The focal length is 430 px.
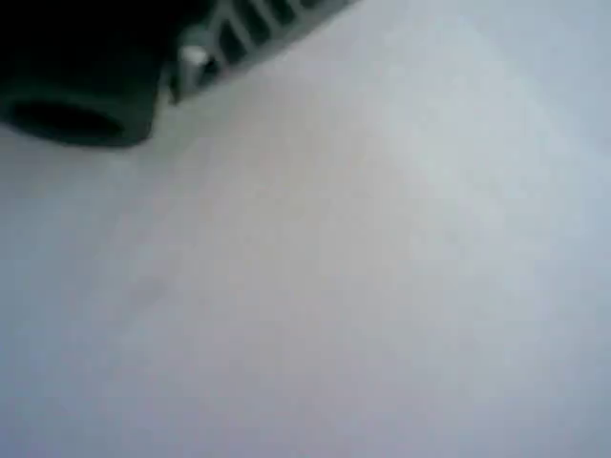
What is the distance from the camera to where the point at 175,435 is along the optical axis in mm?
160

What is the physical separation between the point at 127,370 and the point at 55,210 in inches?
2.45

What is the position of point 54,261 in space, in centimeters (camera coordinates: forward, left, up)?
(15.3, 8.6, -1.4)

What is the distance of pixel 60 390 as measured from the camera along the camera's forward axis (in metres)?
0.161

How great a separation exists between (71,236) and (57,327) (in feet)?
0.113

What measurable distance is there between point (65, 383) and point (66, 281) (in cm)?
3.9

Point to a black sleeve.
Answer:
(77, 95)

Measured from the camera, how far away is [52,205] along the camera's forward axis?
150mm

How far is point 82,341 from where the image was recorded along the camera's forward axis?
6.19 inches

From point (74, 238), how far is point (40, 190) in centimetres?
2.0

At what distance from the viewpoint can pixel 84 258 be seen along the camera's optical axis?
0.153 metres

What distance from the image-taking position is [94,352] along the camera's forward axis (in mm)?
158

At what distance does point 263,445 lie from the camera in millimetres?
158

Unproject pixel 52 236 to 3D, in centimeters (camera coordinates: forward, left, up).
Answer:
(15.2, 8.6, -0.5)

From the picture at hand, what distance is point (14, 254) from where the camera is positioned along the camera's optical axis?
154 mm
